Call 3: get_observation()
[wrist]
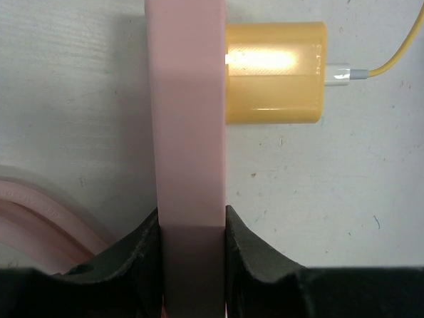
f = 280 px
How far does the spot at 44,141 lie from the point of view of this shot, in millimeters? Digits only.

117

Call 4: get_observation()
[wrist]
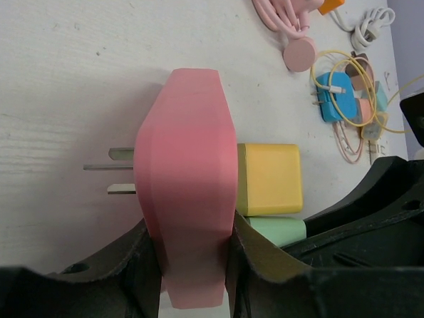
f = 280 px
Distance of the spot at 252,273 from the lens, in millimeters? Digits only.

69

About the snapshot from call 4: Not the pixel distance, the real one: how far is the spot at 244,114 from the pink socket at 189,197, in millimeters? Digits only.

192

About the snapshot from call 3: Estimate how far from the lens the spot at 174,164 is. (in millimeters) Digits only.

103

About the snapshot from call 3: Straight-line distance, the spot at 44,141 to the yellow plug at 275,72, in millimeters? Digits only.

101

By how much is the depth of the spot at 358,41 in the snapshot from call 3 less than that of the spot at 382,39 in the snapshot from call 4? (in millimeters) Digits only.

426

